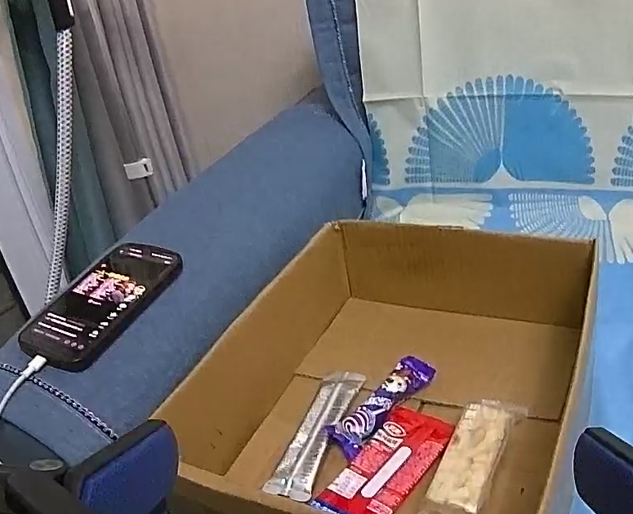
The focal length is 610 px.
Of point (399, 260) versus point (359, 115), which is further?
point (359, 115)

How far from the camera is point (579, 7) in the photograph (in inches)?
28.82

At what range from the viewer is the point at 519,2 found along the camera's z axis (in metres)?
0.76

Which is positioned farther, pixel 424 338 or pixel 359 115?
pixel 359 115

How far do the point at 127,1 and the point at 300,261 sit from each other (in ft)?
2.60

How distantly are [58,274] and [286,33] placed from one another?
1.957 feet

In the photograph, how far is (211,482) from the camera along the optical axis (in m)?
0.38

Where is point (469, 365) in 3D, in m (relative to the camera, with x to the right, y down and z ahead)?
(0.146, 0.104, 0.567)

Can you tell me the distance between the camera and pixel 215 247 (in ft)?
2.01

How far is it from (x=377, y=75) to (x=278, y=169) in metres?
0.23

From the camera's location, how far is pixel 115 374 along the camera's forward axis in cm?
46.1

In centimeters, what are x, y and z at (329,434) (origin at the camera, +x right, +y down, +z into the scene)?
(1.0, 15.1, 50.6)

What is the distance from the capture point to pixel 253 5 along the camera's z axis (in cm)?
110.0

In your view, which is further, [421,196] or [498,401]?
[421,196]

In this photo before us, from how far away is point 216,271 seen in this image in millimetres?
585

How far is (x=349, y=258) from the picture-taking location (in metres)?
0.68

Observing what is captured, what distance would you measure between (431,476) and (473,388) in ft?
0.37
